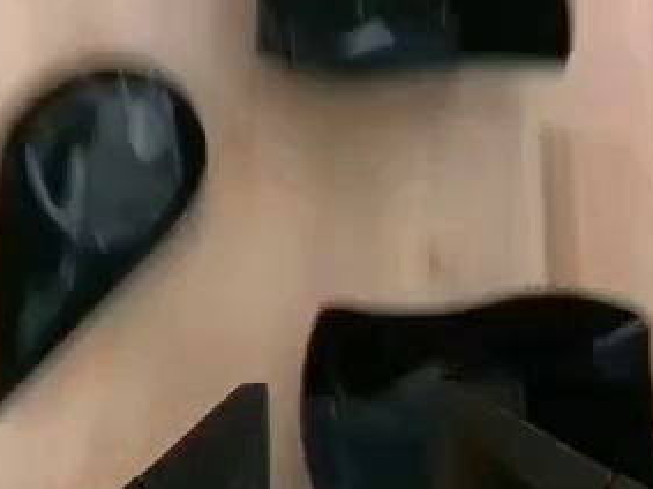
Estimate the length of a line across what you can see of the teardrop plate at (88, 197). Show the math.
Physical size ~ 4.3 cm
Edges: (1, 161), (122, 281)
Apparent size = sqrt((122 - 1)**2 + (281 - 161)**2) = 170 px
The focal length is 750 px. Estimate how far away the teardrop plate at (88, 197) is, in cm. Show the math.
Depth = focal length * physical size / apparent size = 750 * 4.3 / 170 = 19.0 cm
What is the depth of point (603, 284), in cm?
21.8
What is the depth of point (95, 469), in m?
0.178
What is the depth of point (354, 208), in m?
0.208
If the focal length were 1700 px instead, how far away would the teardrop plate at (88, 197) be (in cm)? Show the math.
Depth = focal length * physical size / apparent size = 1700 * 4.3 / 170 = 43.0 cm
